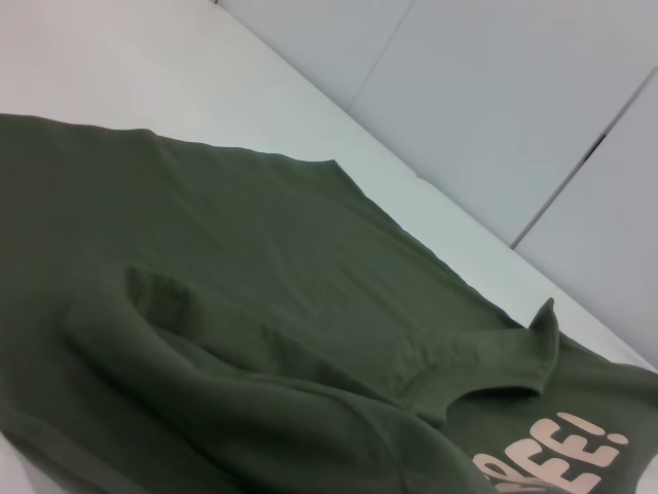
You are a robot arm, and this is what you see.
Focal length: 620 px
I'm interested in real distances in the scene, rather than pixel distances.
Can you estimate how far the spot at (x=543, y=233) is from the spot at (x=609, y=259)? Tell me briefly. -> I get 3.7 inches.
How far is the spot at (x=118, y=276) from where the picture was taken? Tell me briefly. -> 13.3 inches.
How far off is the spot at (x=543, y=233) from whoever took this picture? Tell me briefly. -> Roughly 35.9 inches from the viewpoint.
